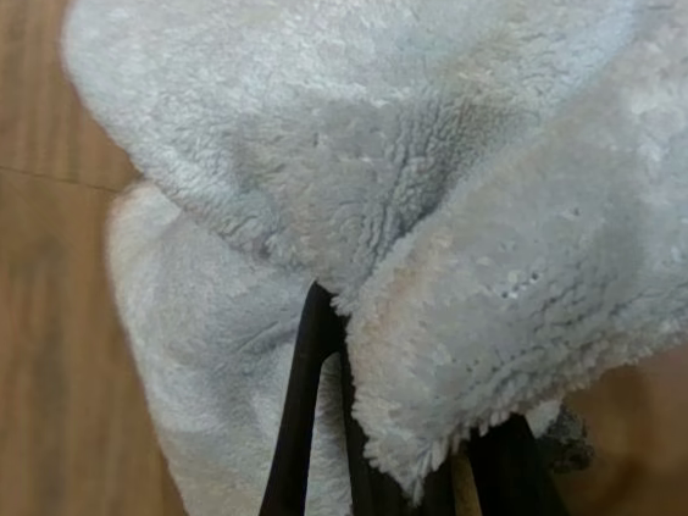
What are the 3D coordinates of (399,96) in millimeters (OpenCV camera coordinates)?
(7, -21, 102)

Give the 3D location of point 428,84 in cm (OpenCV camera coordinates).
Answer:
(1.1, -2.2, 10.1)

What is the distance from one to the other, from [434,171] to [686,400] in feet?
0.416

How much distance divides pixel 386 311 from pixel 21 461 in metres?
0.183

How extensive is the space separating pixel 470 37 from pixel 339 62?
1.7cm

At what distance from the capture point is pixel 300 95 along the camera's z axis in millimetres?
106

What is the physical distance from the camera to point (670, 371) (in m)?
0.195

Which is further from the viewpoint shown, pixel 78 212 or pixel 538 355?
pixel 78 212

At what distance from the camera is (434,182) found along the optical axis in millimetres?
104

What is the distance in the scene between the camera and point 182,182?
119mm

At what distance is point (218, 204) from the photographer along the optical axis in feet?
0.388

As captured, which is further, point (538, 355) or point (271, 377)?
point (271, 377)

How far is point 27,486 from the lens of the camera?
23.4cm

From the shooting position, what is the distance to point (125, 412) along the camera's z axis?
0.223 m

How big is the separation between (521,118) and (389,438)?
4.3cm

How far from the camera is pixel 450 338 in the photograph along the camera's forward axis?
0.280 feet

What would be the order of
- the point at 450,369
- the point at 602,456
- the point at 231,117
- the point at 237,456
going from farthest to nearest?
the point at 602,456 → the point at 237,456 → the point at 231,117 → the point at 450,369

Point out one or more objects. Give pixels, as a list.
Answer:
- pale blue-white cloth (577,142)
